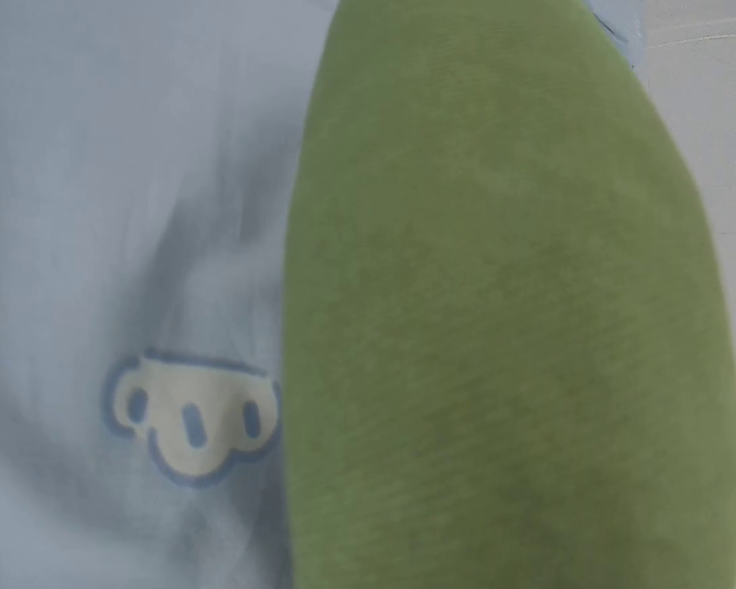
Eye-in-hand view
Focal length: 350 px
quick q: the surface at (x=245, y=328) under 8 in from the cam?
Yes.
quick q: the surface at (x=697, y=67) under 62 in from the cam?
Yes.
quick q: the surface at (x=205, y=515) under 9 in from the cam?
Yes.
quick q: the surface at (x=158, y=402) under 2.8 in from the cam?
No.
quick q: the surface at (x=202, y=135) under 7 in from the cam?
Yes.
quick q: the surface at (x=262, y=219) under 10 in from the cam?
Yes.
